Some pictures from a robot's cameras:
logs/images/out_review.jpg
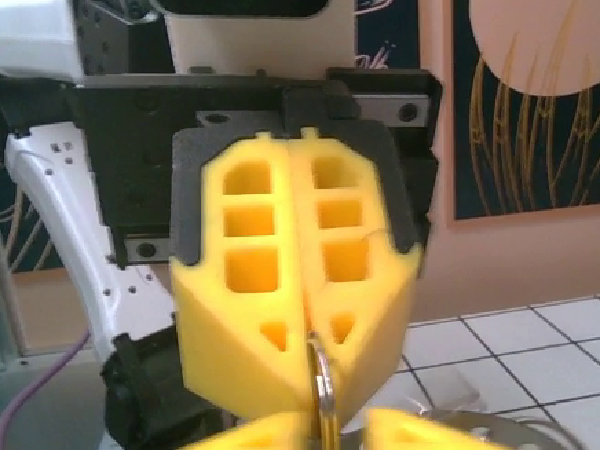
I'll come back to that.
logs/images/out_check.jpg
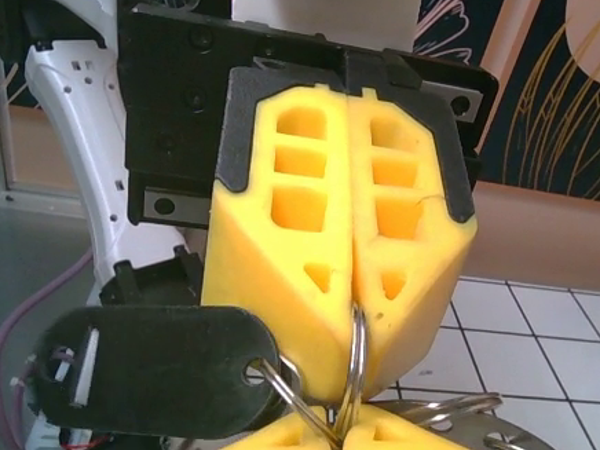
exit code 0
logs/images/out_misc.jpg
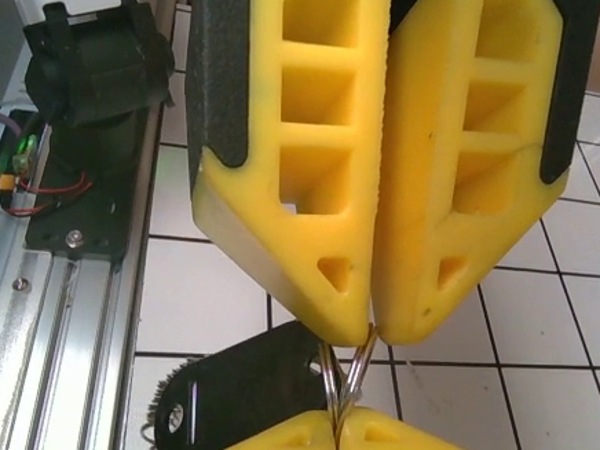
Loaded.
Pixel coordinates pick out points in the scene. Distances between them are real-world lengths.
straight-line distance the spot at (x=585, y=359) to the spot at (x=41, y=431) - 449 mm
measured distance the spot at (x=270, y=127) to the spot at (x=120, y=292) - 364 mm
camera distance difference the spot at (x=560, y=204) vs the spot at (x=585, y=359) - 113 mm
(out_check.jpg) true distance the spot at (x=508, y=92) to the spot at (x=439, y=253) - 659 mm
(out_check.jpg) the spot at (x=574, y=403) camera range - 583 mm
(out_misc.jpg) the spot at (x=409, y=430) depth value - 80 mm
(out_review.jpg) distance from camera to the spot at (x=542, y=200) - 771 mm
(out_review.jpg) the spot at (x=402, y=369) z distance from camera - 610 mm
